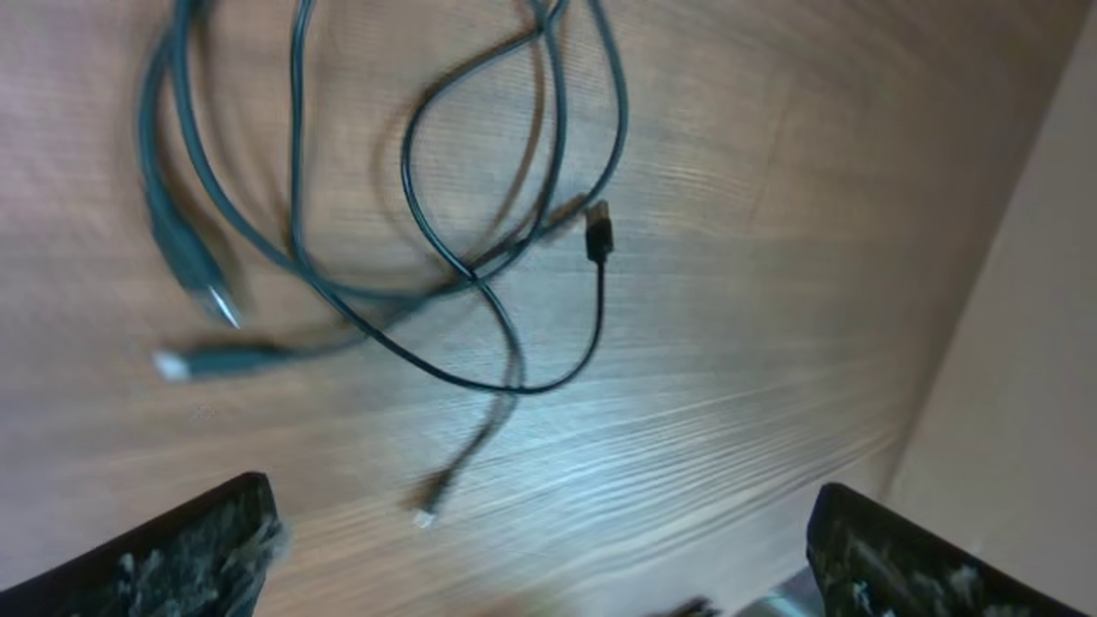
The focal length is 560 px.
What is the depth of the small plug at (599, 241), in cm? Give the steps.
True size: about 3.0 cm
Opposite edges: (599, 203), (599, 263)
Apparent size = 263 - 203 = 60 px
Depth = focal length * true size / apparent size = 560 * 3.0 / 60 = 28.0 cm
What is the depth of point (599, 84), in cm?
25.2
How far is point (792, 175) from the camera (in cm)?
36.2
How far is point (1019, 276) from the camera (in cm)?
61.4
